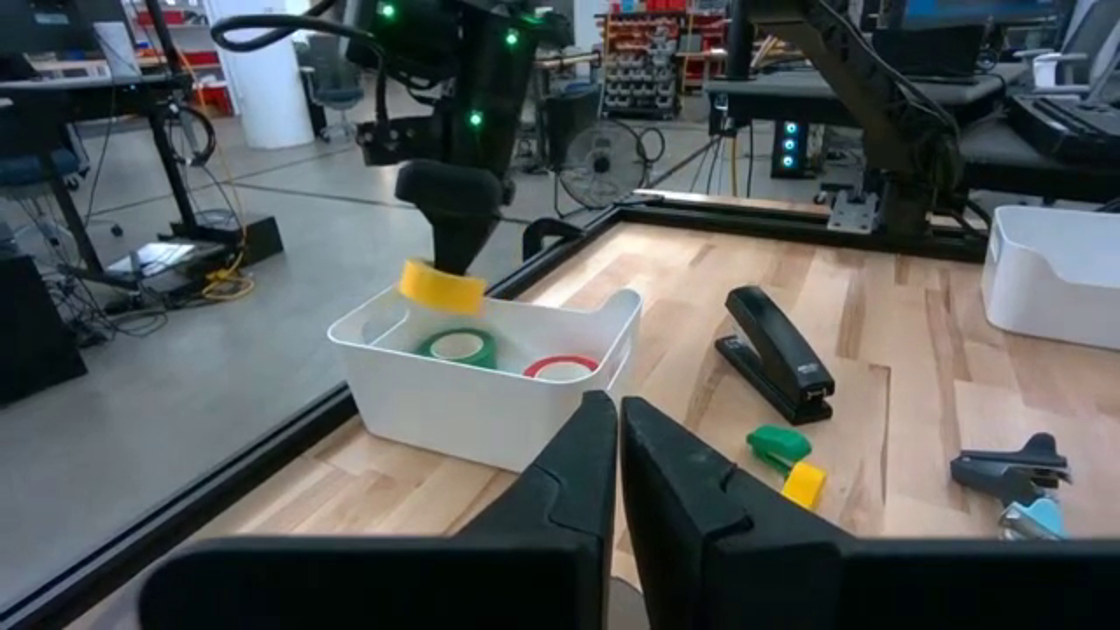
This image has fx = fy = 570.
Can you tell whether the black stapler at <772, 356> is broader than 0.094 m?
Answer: no
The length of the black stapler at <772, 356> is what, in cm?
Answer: about 12.4 cm
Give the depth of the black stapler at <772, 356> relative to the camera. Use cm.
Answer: about 42.2 cm
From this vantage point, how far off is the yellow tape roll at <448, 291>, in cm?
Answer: about 42.5 cm
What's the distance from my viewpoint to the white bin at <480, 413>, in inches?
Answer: about 13.8 in
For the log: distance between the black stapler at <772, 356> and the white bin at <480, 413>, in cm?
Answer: about 22.1 cm
